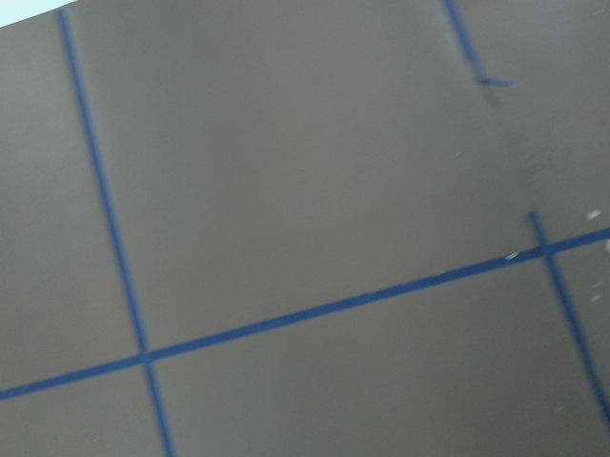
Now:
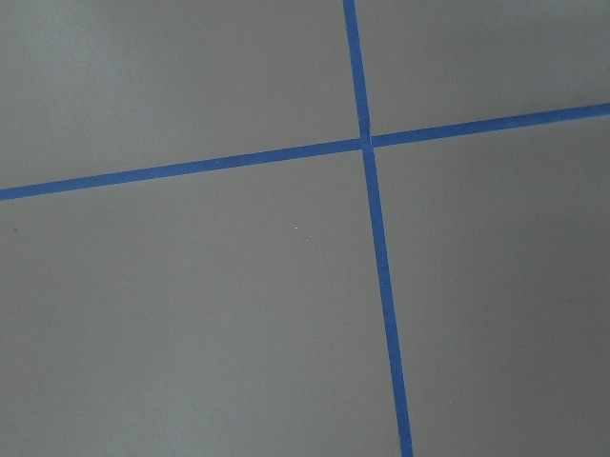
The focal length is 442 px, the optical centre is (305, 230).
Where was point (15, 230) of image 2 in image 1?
out of view
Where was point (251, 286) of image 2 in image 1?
out of view
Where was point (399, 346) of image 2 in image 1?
out of view
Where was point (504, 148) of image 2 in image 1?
[258, 350]
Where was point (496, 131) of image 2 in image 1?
[250, 336]
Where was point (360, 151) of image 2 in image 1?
[143, 365]
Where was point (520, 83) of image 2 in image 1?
[264, 292]
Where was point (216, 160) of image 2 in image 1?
[23, 387]
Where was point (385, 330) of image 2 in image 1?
out of view
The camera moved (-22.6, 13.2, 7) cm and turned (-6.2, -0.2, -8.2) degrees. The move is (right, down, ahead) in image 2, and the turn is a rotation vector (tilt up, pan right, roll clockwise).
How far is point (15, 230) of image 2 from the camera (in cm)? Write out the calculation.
In image 1: out of view, so can't triangulate
Depth by eye ≈ 41.4 cm
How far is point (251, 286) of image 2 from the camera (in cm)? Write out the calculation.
In image 1: out of view, so can't triangulate
Depth by eye ≈ 39.4 cm
